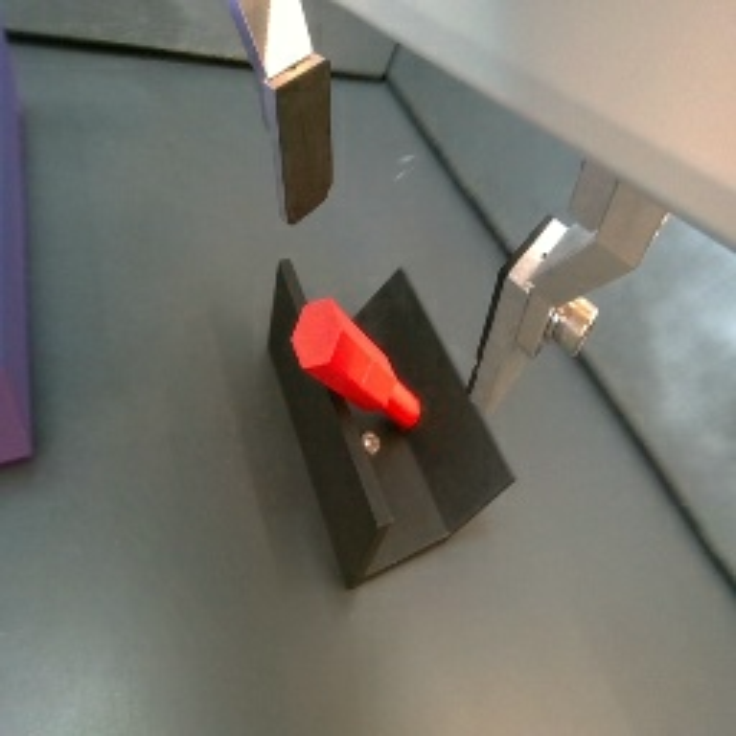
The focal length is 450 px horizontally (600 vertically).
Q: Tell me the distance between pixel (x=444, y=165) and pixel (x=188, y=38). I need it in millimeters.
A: Close to 259 mm.
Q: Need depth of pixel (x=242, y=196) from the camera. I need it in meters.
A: Its depth is about 0.338 m.
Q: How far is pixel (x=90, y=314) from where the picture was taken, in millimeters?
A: Its depth is about 247 mm.
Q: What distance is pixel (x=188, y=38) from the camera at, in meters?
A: Estimated at 0.411 m.
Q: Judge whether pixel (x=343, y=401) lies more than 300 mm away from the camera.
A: no
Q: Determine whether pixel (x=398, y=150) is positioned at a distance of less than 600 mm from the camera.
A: yes
